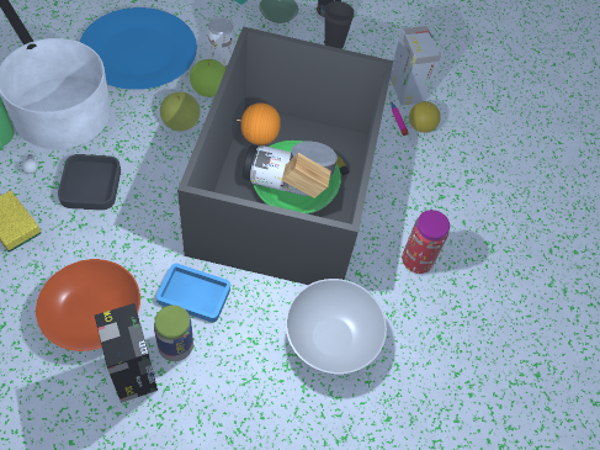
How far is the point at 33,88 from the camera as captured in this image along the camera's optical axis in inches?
59.34

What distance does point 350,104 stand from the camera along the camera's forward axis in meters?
1.453

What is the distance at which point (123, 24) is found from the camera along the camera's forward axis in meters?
1.624

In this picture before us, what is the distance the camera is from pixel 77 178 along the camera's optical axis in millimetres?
1399

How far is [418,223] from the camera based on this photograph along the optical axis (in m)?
1.248

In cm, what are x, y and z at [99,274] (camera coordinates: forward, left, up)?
(128.1, 35.8, -8.7)

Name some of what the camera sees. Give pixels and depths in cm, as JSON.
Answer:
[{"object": "pot", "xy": [52, 86], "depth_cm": 151.3}, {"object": "bowl", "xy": [81, 300], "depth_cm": 126.6}, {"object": "jar", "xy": [174, 333], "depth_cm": 113.8}, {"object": "box", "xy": [126, 353], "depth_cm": 105.5}]

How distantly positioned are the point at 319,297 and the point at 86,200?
490 millimetres

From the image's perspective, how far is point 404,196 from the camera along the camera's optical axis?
1444 mm

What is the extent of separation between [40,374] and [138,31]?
814 millimetres

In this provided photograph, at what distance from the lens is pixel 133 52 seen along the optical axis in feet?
5.203

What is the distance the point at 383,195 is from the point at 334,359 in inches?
14.67

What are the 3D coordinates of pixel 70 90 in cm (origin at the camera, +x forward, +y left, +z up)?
(151.2, 48.9, 28.7)

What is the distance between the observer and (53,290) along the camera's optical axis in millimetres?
1252
